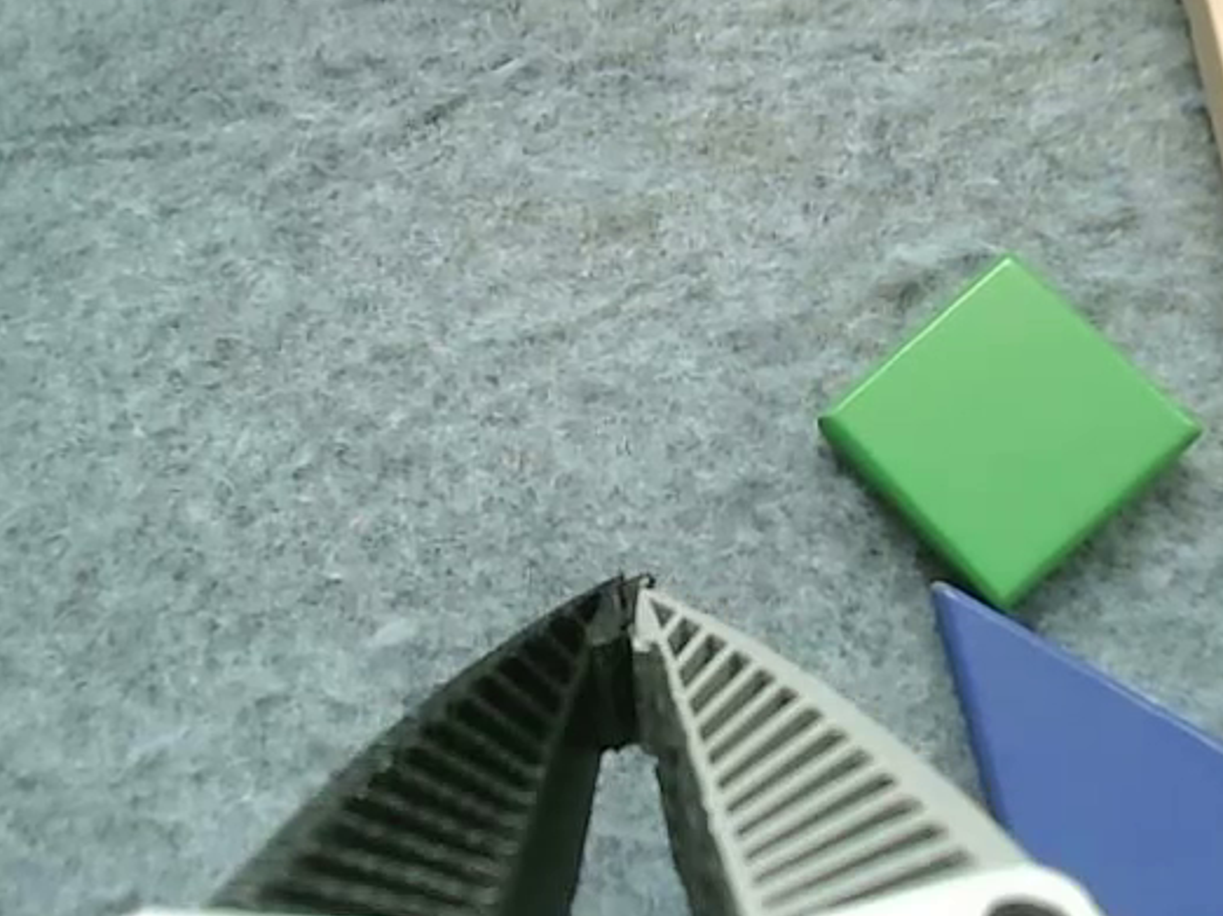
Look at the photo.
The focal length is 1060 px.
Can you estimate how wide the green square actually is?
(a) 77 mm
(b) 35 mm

b

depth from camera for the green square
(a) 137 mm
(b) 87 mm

a

